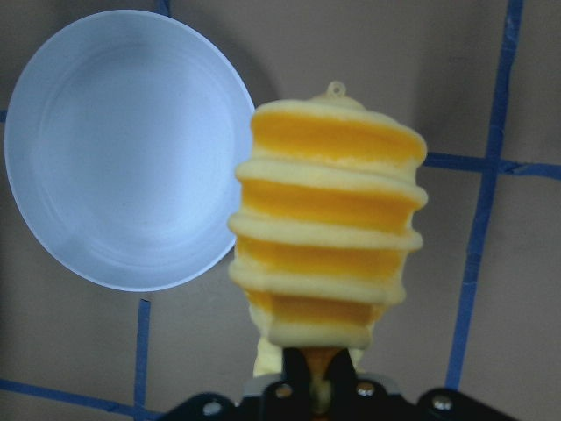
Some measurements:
Distance from camera: which is greater, the bread near (330, 227) or the plate near (123, 149)?
Answer: Of the bread near (330, 227) and the plate near (123, 149), the more distant from the viewpoint is the plate.
Which of the two, the surface at (399, 307) or the surface at (295, 322), is further from the camera?
Answer: Checking the surface at (399, 307) against the surface at (295, 322), the farther from the camera turns out to be the surface at (399, 307).
Now find how far the surface at (418, 45) is from the plate near (123, 149).
Answer: The plate near (123, 149) and the surface at (418, 45) sit about 23.0 cm from each other.
Estimate the distance from the camera to the surface at (418, 45).
Answer: Looking through the camera, the surface at (418, 45) is about 27.7 cm away.
Report the depth value at the surface at (476, 352).
Answer: The estimated depth of the surface at (476, 352) from the camera is 29.9 cm.
Measure the surface at (39, 244) to the bread near (330, 227), straight line.
Answer: The estimated distance from the bread near (330, 227) to the surface at (39, 244) is 31.3 cm.
